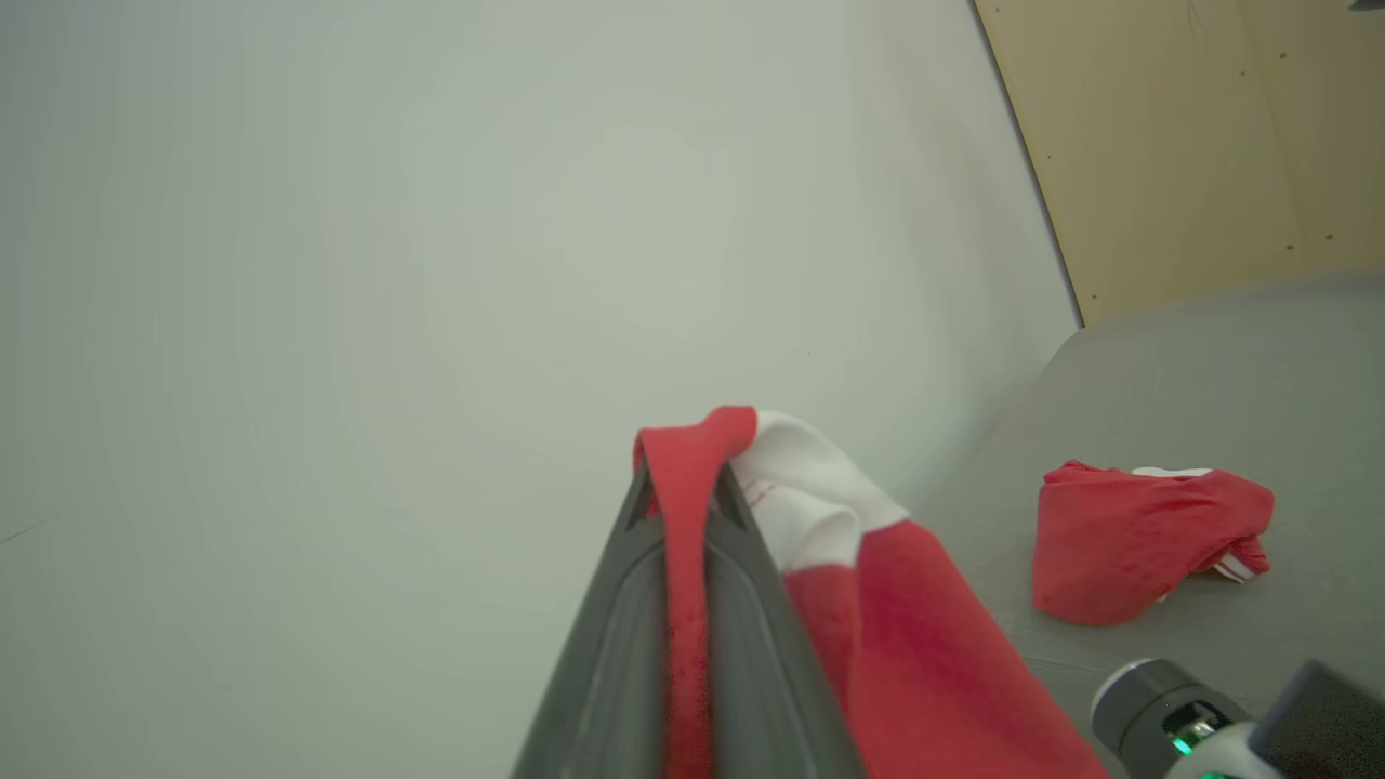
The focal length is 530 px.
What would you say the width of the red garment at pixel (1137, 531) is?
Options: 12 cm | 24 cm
12 cm
